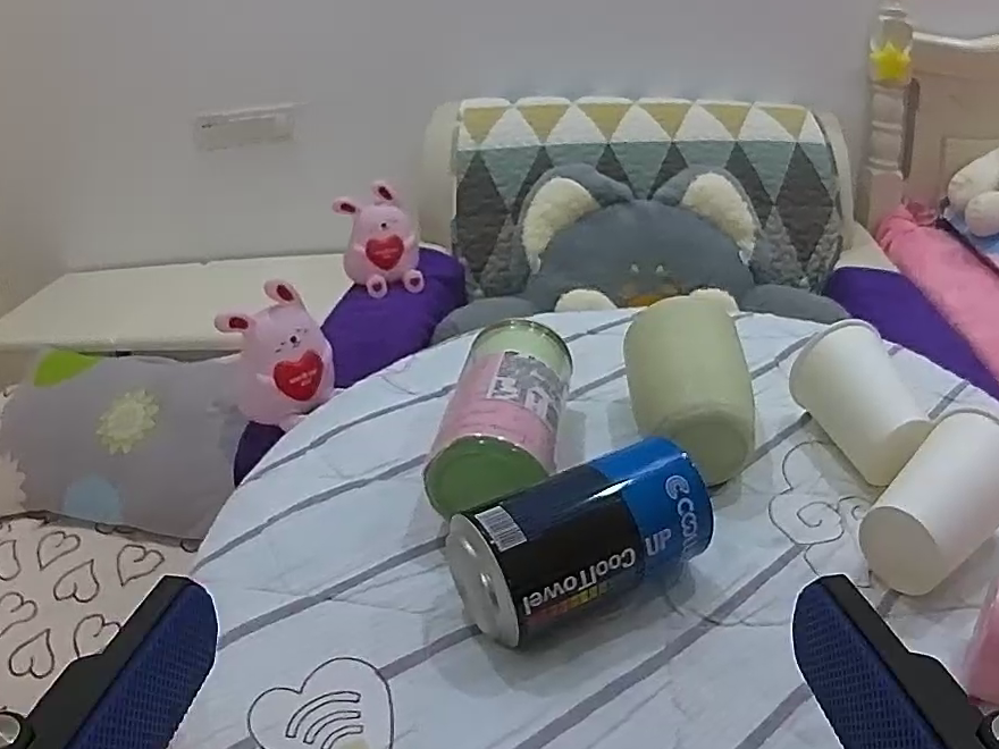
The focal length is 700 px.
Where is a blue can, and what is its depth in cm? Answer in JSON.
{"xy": [574, 543], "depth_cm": 27.9}
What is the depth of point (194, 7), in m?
1.190
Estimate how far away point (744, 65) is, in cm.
112.3
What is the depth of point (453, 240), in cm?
115.2
